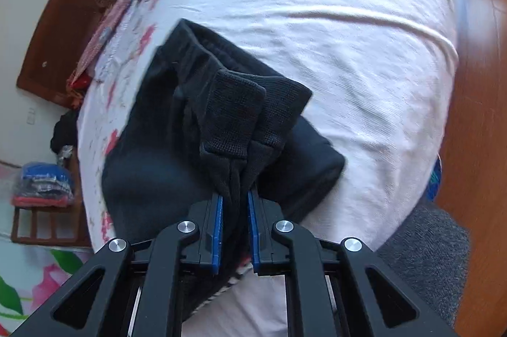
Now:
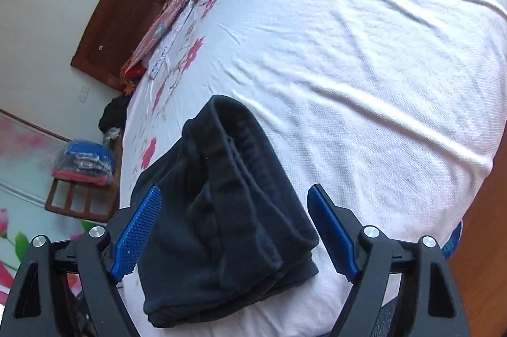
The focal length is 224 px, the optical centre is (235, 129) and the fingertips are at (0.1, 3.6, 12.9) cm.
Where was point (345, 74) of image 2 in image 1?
out of view
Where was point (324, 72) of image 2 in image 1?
[296, 2]
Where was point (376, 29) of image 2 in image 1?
out of view
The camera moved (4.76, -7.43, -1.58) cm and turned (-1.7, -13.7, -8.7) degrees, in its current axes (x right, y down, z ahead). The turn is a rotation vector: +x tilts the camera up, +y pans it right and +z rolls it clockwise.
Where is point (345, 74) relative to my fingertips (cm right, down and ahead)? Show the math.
Same point in image 1: out of view, so can't triangulate
Estimated depth ≈ 17.8 cm
Right of the camera ≈ 9.7 cm
Down from the camera ≈ -4.9 cm
From the fingertips = (right, down, depth) − fingertips = (9.7, -4.9, 17.8) − (0.1, 3.6, 12.9) = (9.6, -8.5, 4.9) cm
Between the fingers? no
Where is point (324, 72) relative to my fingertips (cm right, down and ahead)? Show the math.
Same point in image 1: (296, 2)
Lens distortion: too large to triangulate
Estimated depth ≈ 19.8 cm
Right of the camera ≈ 8.5 cm
Down from the camera ≈ -5.5 cm
From the fingertips = (right, down, depth) − fingertips = (8.5, -5.5, 19.8) − (0.1, 3.6, 12.9) = (8.4, -9.1, 6.9) cm
Between the fingers? no
